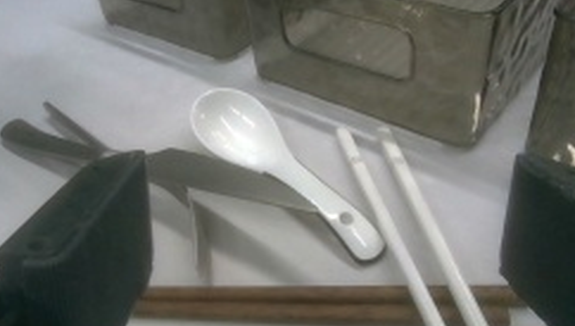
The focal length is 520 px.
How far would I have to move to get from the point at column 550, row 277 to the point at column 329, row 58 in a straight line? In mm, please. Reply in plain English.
The 3D distance between the point at column 550, row 277 and the point at column 329, row 58 comes to 217 millimeters.
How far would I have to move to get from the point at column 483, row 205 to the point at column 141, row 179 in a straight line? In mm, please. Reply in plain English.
The 3D distance between the point at column 483, row 205 and the point at column 141, row 179 comes to 190 millimeters.
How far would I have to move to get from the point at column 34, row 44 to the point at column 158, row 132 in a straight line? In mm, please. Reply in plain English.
The 3D distance between the point at column 34, row 44 and the point at column 158, row 132 comes to 188 millimeters.
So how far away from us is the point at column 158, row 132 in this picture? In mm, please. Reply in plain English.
The distance from the camera to the point at column 158, row 132 is 308 millimeters.
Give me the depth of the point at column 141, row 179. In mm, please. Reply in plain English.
Relative to the camera, the point at column 141, row 179 sits at a depth of 88 millimeters.
